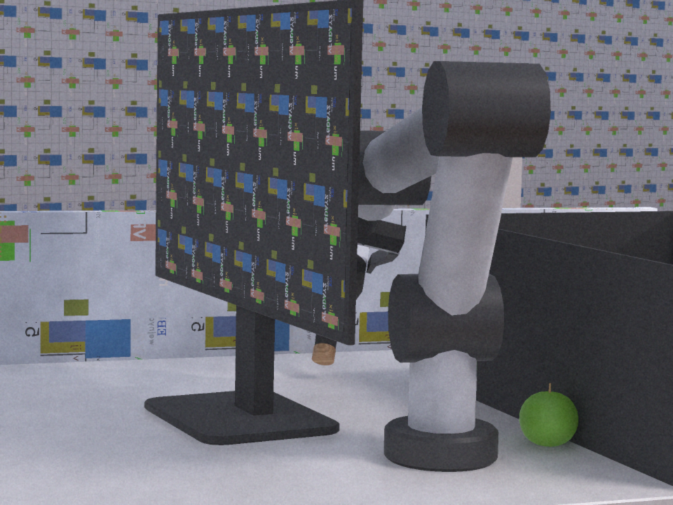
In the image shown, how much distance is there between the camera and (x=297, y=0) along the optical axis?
16.914 ft

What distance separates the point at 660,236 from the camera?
7.082ft

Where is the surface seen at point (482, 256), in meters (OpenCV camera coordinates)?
(0.146, 0.004, 1.509)

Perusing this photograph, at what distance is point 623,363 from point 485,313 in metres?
0.16

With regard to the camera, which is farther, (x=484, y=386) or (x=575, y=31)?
(x=575, y=31)

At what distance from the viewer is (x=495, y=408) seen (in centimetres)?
184.9

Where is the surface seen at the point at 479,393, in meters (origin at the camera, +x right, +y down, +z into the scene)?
(0.179, 0.175, 1.885)

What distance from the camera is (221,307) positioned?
2145 millimetres

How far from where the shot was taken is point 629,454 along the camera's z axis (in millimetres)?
1580

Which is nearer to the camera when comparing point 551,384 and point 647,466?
point 647,466

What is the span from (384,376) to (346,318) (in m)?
0.55

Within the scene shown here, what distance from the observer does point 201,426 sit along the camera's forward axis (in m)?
1.68

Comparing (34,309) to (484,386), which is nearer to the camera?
(484,386)

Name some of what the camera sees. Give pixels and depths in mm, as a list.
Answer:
- monitor (260,193): 1675 mm

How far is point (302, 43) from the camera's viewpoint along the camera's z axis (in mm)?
1569

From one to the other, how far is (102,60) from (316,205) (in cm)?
332.4

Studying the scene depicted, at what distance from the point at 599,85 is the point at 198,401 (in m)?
4.49

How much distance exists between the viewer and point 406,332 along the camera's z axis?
154.2cm
